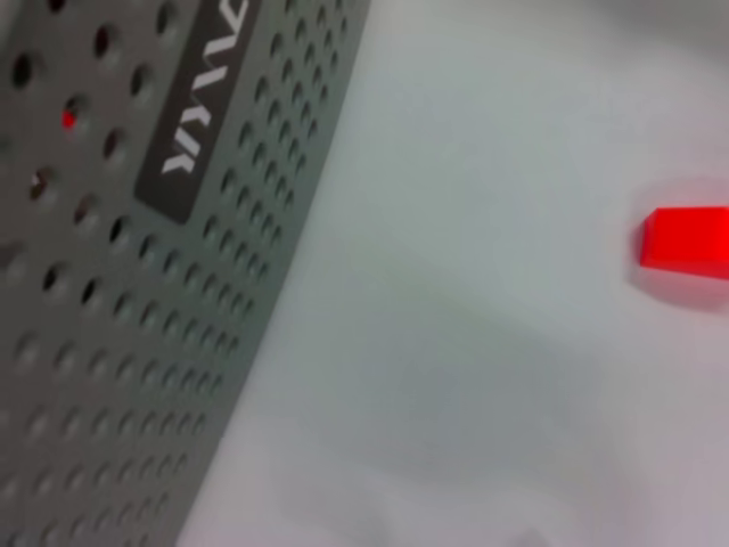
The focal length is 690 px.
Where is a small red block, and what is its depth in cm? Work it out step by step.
Location: (685, 239)
Edge pixels: (684, 209), (684, 272)
Span in pixels = 272 - 209 = 63 px
Physical span ≈ 1.8 cm
Depth = focal length · physical span / span in pixels = 690 · 1.8 / 63 = 19.7 cm
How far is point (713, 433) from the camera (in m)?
0.195
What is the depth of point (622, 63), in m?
0.220
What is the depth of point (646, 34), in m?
0.221
